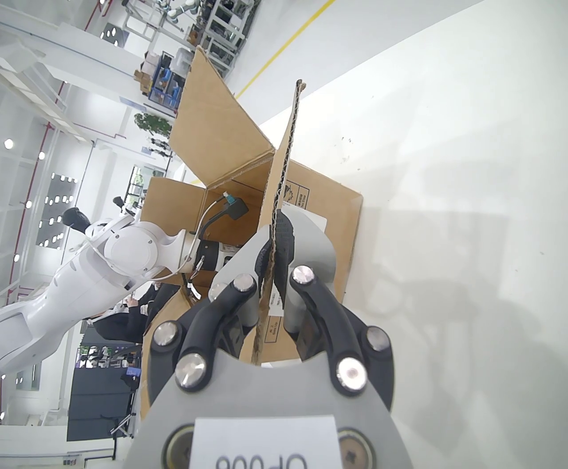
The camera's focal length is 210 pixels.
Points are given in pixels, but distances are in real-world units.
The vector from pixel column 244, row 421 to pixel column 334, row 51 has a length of 2047 millimetres.
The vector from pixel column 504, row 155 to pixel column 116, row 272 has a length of 506 millimetres.
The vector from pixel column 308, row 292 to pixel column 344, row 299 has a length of 238 millimetres.
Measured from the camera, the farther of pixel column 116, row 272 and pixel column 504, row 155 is pixel column 116, row 272.
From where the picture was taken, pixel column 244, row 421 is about 49 millimetres away.
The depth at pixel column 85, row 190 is 5586 millimetres.
